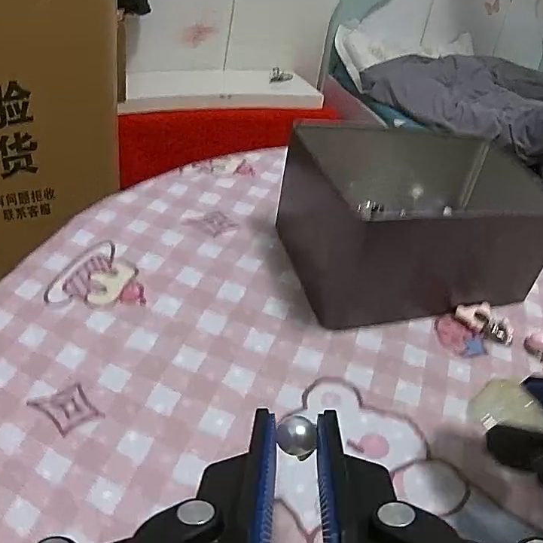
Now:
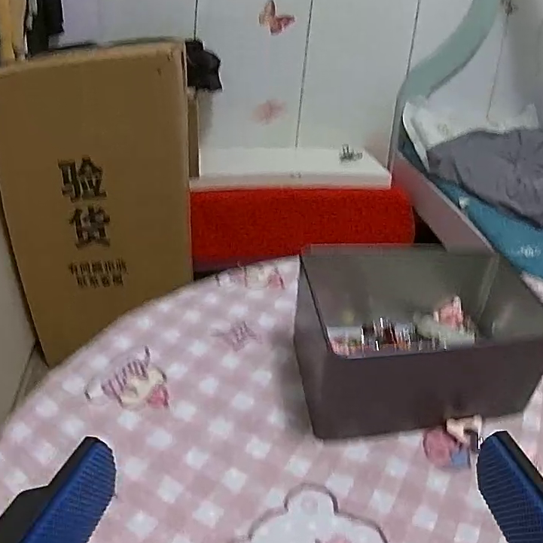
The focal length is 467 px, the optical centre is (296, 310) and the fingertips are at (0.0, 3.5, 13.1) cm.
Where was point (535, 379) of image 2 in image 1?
[540, 264]
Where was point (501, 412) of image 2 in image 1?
[505, 300]
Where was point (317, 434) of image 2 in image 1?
[323, 323]
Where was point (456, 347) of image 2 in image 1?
[478, 216]
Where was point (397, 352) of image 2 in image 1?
[424, 217]
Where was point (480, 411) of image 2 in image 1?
[487, 298]
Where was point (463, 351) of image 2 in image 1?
[485, 220]
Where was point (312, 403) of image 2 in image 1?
[314, 289]
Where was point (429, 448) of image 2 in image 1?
[443, 335]
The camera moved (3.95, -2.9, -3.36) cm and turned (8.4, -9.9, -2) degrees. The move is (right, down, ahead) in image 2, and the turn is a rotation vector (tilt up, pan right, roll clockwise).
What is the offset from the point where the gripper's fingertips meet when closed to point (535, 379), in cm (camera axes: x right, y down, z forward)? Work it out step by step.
Same point in image 1: (540, 264)
Lens distortion: large, but it has little effect on this depth
Without the rotation = (540, 264) rotated by (-8.4, 9.9, 2) degrees = (654, 342)
Shift in x = 654 - 535 = 119 px
Pixels from centre = 654 - 296 = 358 px
Depth = (focal length * move right - pixels from centre * move ahead) / shift = (467 * 3.95 - 358 * (-3.36)) / 119 = (1844.65 - (-1202.88)) / 119 = 3047.53 / 119 = 25.6 cm
Right of the camera: about 14.6 cm
Down from the camera: about 4.2 cm
From the fingertips = (right, down, depth) - fingertips = (14.6, 4.2, 25.6) - (0.0, 3.5, 13.1) = (14.6, 0.7, 12.5) cm
If I closed now, would that point be between the fingertips? no
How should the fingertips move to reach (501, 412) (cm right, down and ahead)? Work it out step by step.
Same point in image 1: (505, 300)
Lens distortion: large, but it has little effect on this depth
Without the rotation = (505, 300) rotated by (-8.4, 9.9, 2) degrees = (613, 381)
Shift in x = 613 - 501 = 112 px
Pixels from centre = 613 - 296 = 317 px
Depth = (focal length * move right - pixels from centre * move ahead) / shift = (467 * 3.95 - 317 * (-3.36)) / 112 = (1844.65 - (-1065.12)) / 112 = 2909.77 / 112 = 26.0 cm
Right of the camera: about 12.4 cm
Down from the camera: about 6.2 cm
From the fingertips = (right, down, depth) - fingertips = (12.4, 6.2, 26.0) - (0.0, 3.5, 13.1) = (12.4, 2.7, 12.9) cm
If I closed now, would that point be between the fingertips? no
